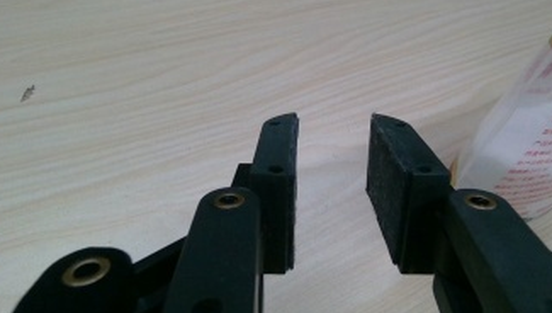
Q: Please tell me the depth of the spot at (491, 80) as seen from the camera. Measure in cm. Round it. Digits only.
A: 30
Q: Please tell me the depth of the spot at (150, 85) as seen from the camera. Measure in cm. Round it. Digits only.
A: 27
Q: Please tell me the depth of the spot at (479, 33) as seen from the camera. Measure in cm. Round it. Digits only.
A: 34
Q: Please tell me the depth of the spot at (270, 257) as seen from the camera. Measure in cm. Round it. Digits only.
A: 9
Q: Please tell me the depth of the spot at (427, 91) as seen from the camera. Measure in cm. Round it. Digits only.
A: 29
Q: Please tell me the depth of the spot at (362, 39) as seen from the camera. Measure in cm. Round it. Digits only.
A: 32
